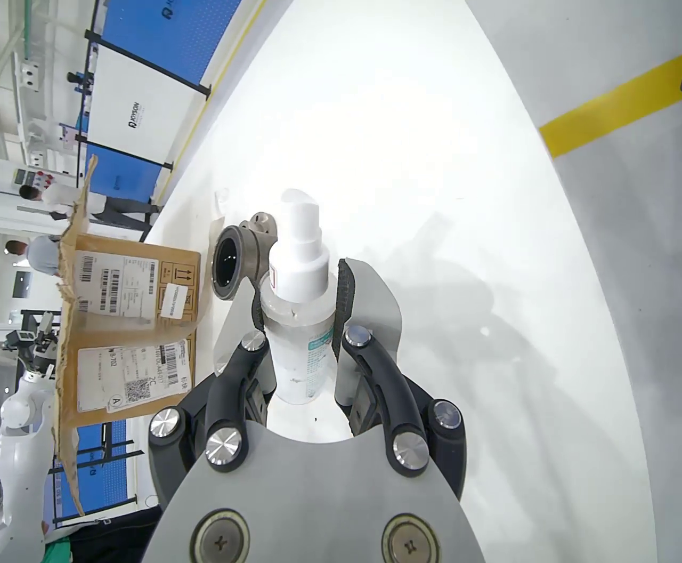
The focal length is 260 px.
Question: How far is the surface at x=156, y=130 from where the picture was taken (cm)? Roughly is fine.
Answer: 312cm or so.

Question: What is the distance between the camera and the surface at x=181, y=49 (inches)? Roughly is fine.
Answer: It's roughly 92in from the lens.

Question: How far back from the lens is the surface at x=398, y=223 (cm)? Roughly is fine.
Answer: Roughly 16cm.

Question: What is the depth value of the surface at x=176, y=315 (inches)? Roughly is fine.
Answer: Approximately 15in.

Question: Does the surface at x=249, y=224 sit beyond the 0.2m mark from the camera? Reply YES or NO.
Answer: YES

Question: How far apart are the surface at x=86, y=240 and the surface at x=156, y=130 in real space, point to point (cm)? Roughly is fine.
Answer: Looks like 376cm.

